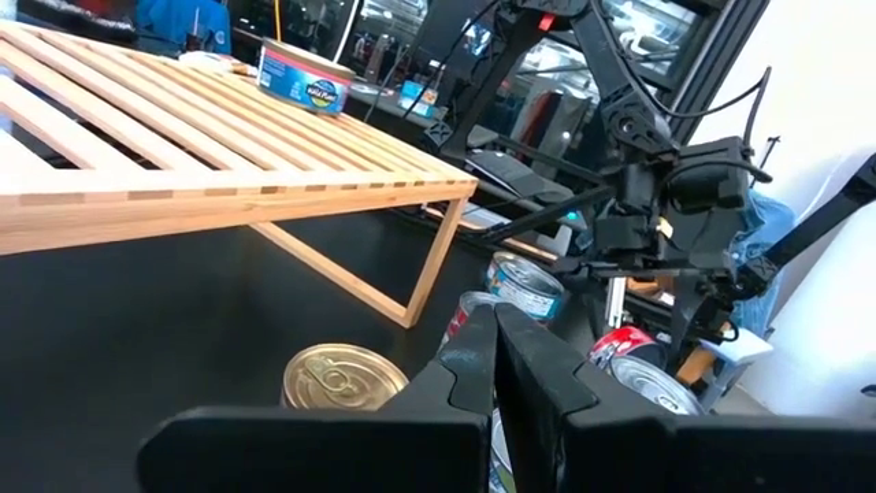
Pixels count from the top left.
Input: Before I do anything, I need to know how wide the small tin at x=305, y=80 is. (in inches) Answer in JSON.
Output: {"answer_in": 1.5}
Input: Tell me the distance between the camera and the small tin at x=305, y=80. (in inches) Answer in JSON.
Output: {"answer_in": 12.9}
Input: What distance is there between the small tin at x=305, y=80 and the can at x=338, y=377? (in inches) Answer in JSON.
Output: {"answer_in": 8.5}
